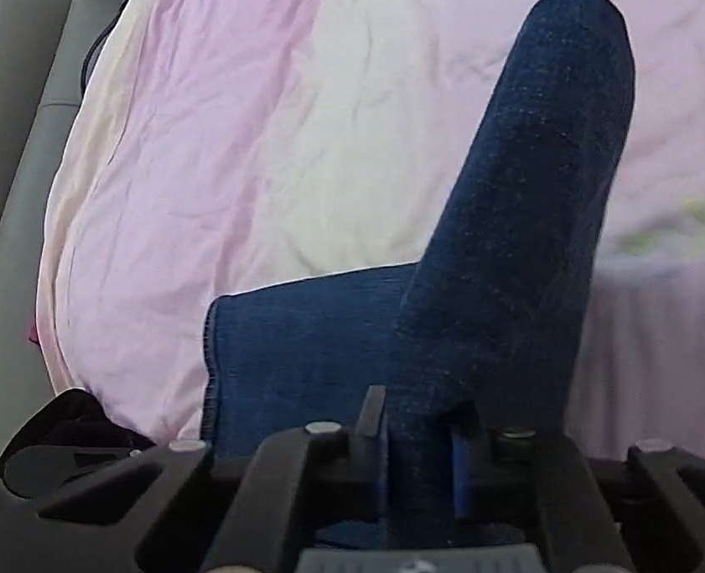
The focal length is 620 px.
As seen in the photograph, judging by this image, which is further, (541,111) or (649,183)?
(649,183)

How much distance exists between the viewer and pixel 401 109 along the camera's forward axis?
19.20 inches

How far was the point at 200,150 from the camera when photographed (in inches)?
27.93

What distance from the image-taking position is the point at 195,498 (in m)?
0.085

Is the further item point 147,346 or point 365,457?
point 147,346

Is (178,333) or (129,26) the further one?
(129,26)

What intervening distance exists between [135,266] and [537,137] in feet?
2.198

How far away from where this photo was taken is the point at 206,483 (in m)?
0.089

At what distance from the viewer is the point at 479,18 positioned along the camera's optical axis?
43.6 cm

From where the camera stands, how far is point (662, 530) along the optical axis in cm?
7.0

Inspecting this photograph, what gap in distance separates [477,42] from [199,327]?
393 mm

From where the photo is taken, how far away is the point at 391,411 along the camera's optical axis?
4.51 inches

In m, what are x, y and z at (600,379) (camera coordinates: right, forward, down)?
(0.118, 0.287, 0.046)

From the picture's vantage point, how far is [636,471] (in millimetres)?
83

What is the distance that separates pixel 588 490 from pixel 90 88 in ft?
3.185

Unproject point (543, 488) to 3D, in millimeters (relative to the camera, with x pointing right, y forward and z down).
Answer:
(25, 78, 27)

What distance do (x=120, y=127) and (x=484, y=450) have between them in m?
0.867

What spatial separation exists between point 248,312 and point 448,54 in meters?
0.252

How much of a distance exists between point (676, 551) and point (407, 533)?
57 mm

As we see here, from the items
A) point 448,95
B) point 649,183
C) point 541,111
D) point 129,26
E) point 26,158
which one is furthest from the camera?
point 26,158

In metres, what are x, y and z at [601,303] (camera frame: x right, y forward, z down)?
(0.123, 0.298, 0.009)

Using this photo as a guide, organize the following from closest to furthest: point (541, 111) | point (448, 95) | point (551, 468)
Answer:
point (551, 468) < point (541, 111) < point (448, 95)

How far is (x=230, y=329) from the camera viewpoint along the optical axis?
1.666ft
